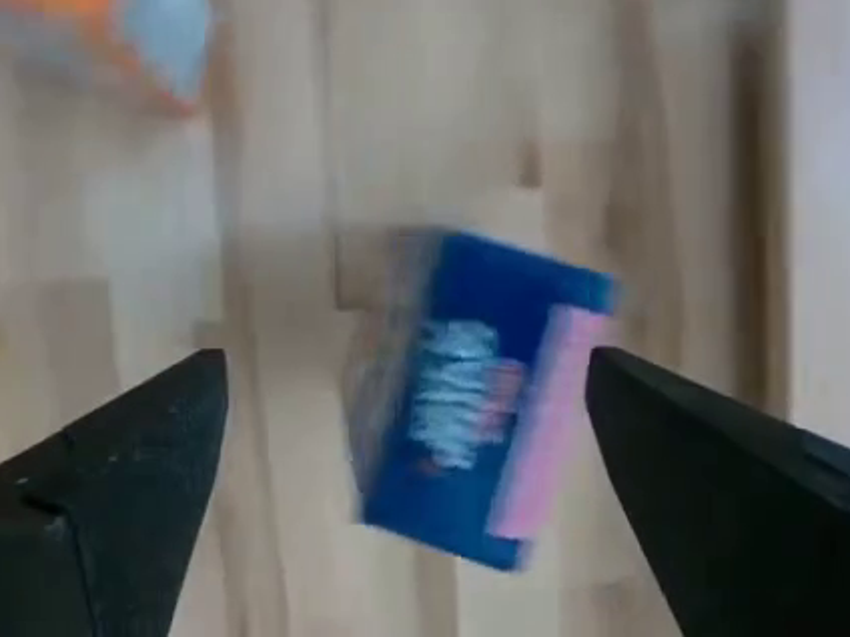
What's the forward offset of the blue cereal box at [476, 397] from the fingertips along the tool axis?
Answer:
29 mm.
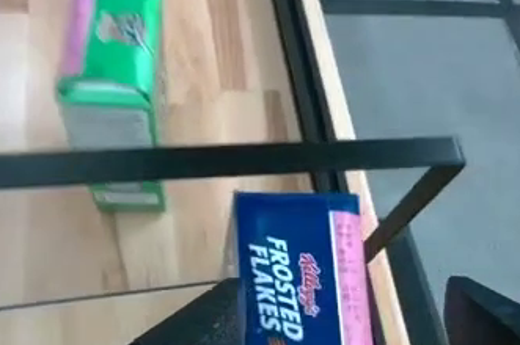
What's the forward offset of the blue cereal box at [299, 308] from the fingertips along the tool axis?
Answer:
35 mm.
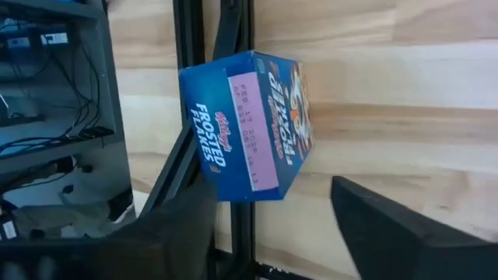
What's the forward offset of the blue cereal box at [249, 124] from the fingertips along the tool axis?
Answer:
22 mm.
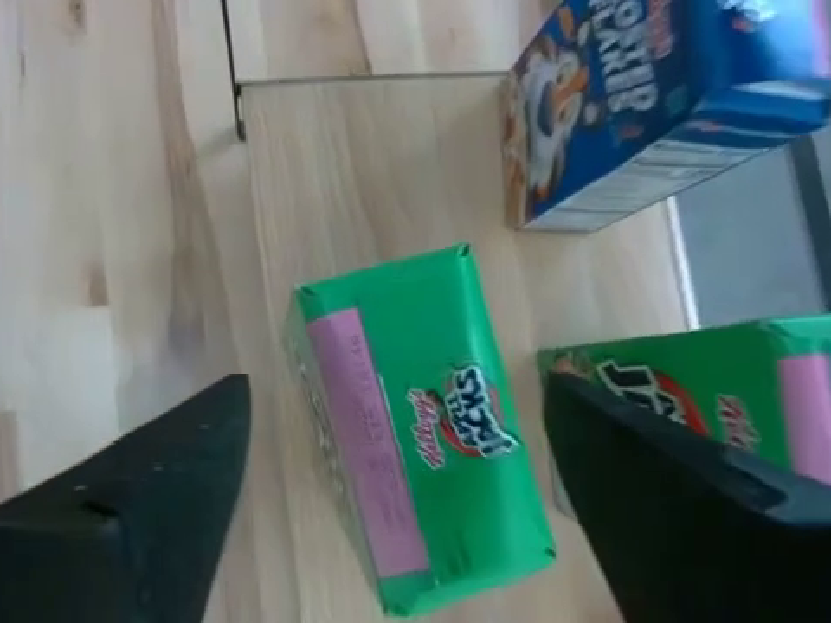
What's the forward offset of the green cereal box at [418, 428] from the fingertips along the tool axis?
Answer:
7 mm.
